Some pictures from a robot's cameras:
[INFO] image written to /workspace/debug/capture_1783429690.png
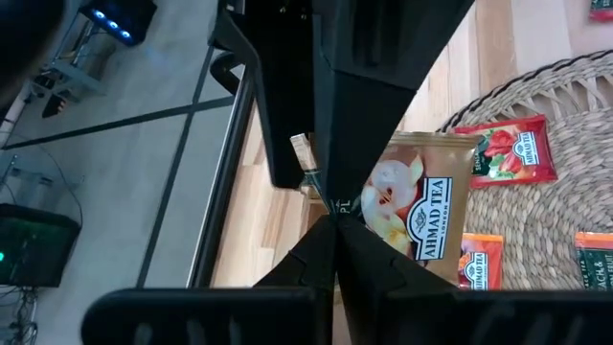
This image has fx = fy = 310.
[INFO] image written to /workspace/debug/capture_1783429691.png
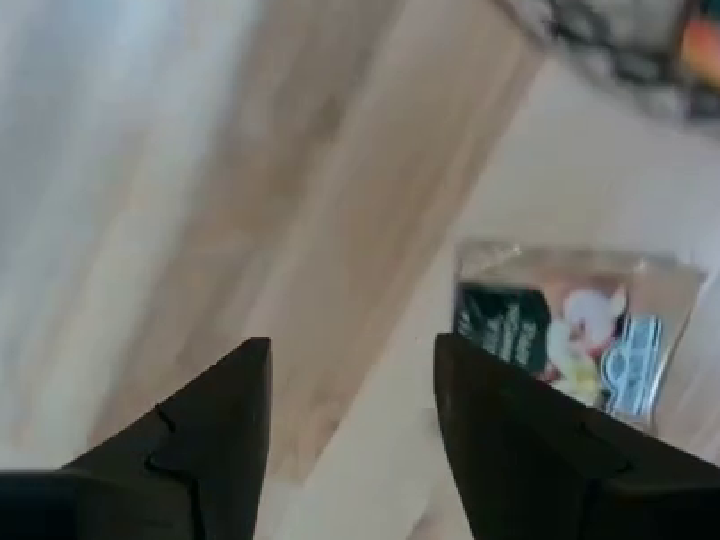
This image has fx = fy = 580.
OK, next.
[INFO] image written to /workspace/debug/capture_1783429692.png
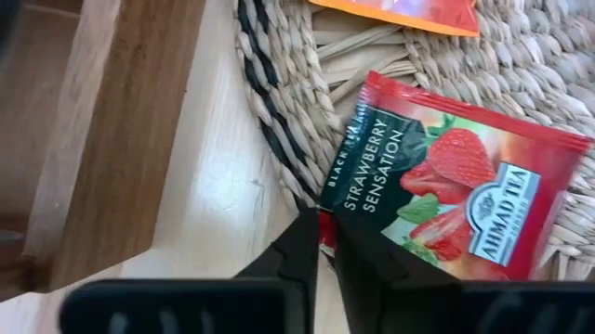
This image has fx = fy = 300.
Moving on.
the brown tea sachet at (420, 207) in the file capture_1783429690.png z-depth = 0.13 m
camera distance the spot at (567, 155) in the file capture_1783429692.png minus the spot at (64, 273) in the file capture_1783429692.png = 0.04 m
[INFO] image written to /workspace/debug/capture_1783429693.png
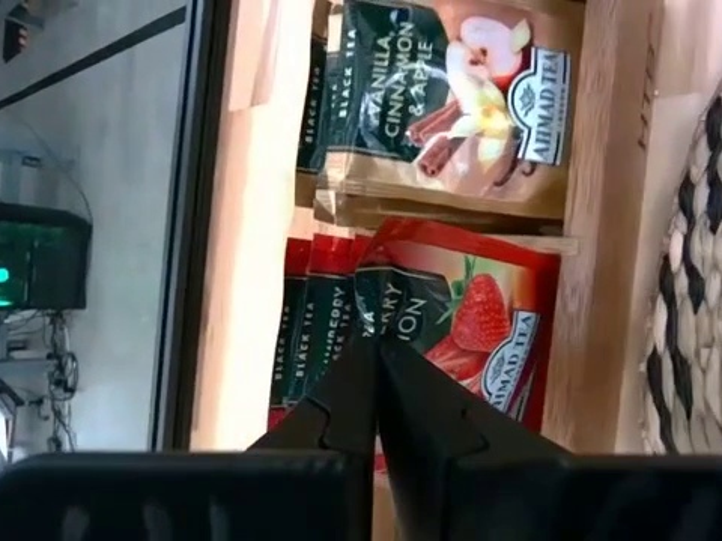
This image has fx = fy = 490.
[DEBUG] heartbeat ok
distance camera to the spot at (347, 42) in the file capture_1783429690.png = 0.08 m
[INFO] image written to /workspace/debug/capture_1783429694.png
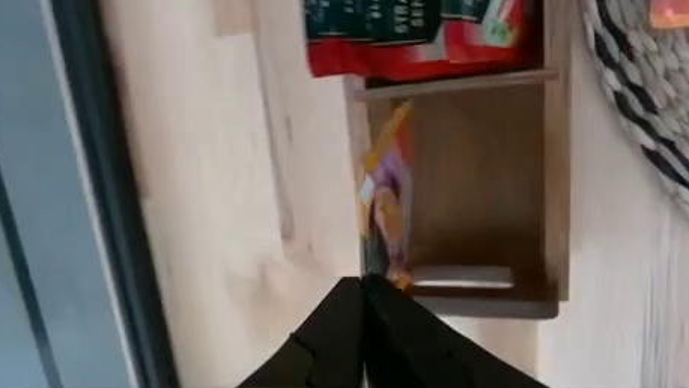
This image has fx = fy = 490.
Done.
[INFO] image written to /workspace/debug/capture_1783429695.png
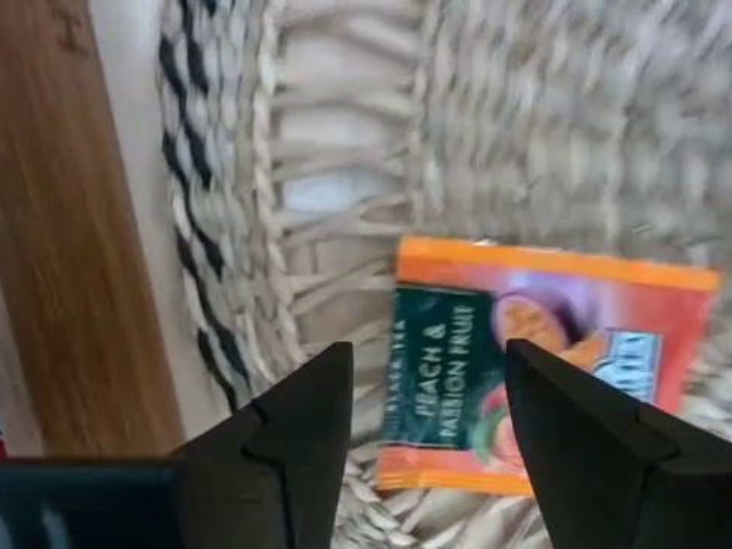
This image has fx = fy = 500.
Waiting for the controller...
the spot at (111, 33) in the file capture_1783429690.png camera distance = 2.99 m
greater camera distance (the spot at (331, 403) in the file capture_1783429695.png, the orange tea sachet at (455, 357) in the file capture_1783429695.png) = the orange tea sachet at (455, 357) in the file capture_1783429695.png
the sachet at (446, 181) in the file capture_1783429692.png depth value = 0.11 m
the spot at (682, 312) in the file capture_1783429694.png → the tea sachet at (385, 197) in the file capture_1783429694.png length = 0.14 m
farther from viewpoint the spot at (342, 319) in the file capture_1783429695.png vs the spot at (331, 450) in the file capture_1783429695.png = the spot at (342, 319) in the file capture_1783429695.png
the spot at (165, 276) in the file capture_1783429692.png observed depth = 0.11 m
